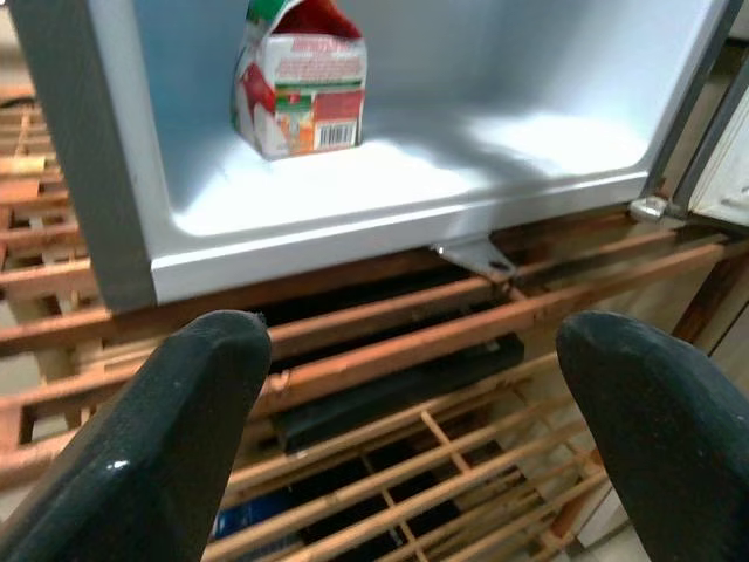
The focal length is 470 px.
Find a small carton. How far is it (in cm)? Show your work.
Position in the image: (300, 79)
Edges: (235, 79), (364, 79)
Size in the image = 364 - 235 = 129 px
Physical size ≈ 8.4 cm
Distance from the camera = focal length × physical size / size in the image = 470 × 8.4 / 129 = 30.6 cm
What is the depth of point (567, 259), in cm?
34.9
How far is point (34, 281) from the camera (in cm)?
23.9
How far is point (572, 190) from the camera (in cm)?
36.2
